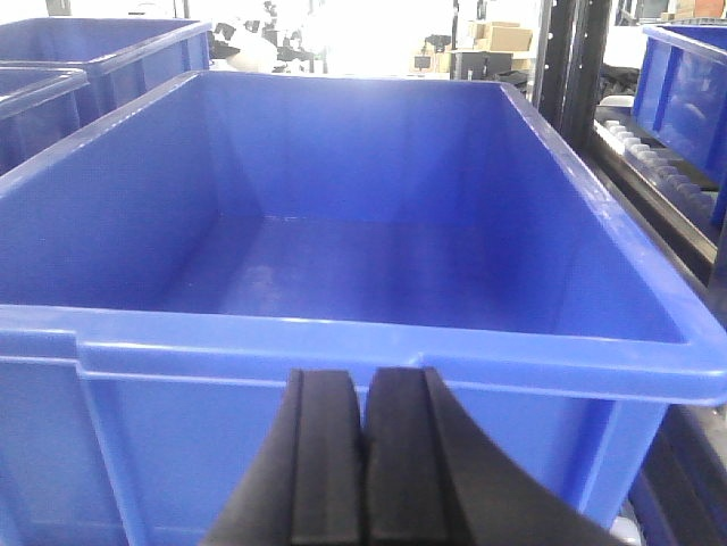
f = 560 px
Can you tell how far the point at (391,110) is from the camera? Answer in cm. Round it. Reply in plain English. It's 62 centimetres away.
Tell me which of the point at (95,249) and the point at (610,170) sits nearer to the lens. Reply in plain English. It looks like the point at (95,249) is nearer.
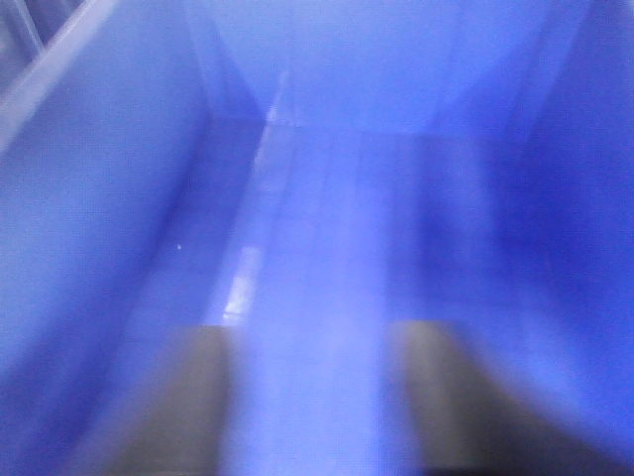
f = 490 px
Can you tell how far the point at (508,48) is from the camera? Answer in cm. Round it. Reply in plain English. It's 41 centimetres away.
Tell me which of the point at (24,147) and the point at (171,190) sits nearer to the lens. Reply in plain English. It looks like the point at (24,147) is nearer.
